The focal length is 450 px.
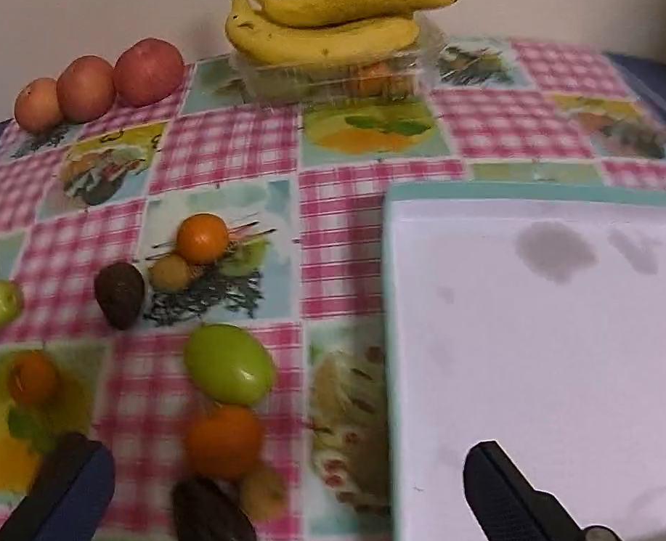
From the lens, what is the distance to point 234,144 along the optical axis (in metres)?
0.346

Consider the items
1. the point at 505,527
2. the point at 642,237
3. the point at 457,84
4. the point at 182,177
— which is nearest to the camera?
the point at 505,527

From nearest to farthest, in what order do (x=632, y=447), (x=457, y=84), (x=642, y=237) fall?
(x=632, y=447)
(x=642, y=237)
(x=457, y=84)

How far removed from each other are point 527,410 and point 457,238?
0.113 m

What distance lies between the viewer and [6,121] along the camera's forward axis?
0.485 metres

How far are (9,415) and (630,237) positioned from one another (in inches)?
17.20

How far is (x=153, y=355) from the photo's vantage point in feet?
0.799

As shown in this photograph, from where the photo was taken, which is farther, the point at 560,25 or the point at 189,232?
the point at 560,25

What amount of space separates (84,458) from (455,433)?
170mm

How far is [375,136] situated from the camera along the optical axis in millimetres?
334

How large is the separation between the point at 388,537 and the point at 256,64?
1.119 ft

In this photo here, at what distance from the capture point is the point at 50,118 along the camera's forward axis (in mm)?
418

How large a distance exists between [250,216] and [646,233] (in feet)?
0.933

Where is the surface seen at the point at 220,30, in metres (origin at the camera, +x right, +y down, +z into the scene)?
(-0.121, -0.282, 0.453)

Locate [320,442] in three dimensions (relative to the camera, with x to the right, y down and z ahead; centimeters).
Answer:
(-0.5, 8.4, 20.7)

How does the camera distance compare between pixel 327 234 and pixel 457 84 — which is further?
pixel 457 84

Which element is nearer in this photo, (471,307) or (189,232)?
(471,307)

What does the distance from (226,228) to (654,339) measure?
0.906 feet

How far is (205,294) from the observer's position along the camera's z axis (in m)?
0.266

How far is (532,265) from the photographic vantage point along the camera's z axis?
254mm

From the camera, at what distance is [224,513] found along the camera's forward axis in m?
0.166

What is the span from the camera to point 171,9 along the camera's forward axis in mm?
424

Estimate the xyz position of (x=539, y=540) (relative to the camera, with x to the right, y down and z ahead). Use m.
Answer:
(0.041, 0.049, 0.066)
